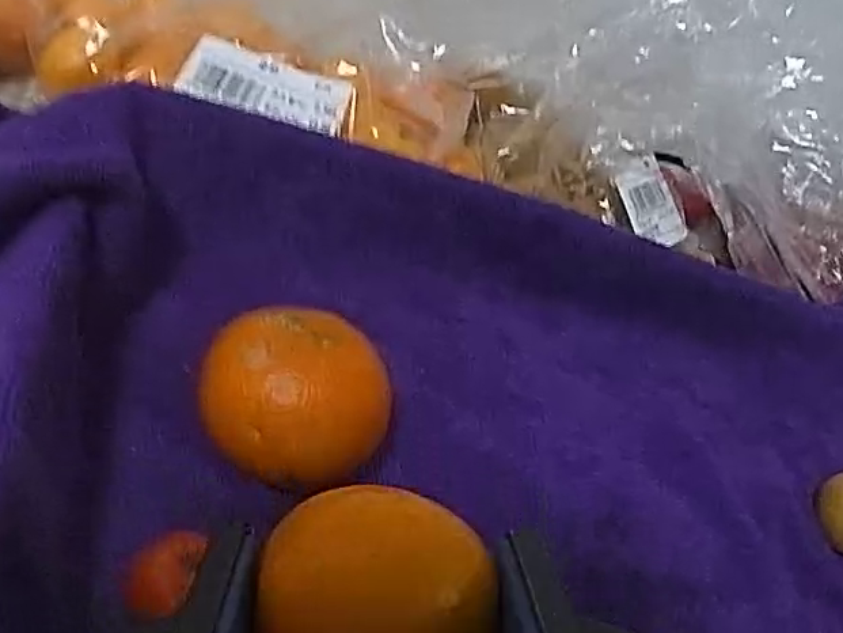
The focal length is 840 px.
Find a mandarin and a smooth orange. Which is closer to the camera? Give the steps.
Mandarin: at (296, 398), depth ≈ 16.7 cm
Smooth orange: at (373, 602), depth ≈ 10.7 cm
Depths: 10.7 < 16.7
Closer: smooth orange
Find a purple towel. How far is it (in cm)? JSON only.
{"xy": [524, 337], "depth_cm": 26.3}
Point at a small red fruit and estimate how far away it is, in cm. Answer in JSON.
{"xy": [160, 575], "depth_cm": 13.5}
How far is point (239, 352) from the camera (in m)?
0.171
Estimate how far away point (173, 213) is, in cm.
22.5
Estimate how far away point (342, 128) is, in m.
0.267
